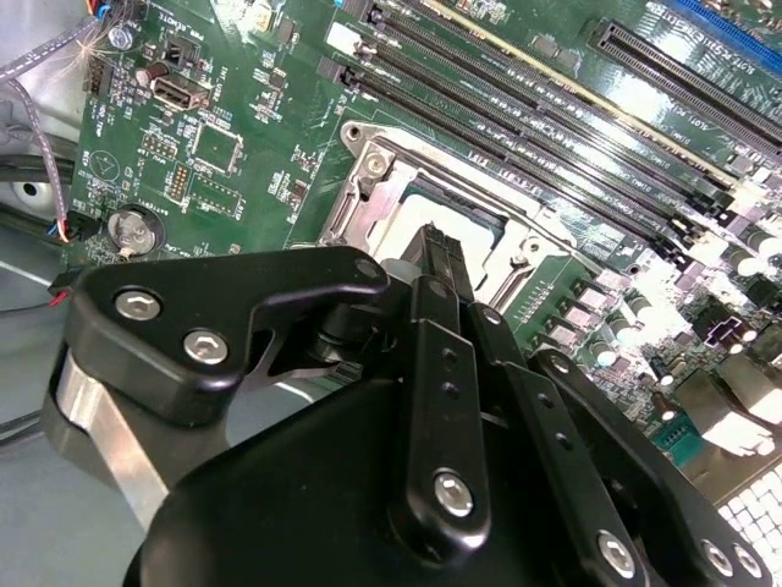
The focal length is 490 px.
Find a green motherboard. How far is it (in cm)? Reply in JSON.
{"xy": [617, 119], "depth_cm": 16.9}
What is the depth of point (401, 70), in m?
0.165
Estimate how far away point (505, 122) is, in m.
0.172
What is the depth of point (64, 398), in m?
0.075
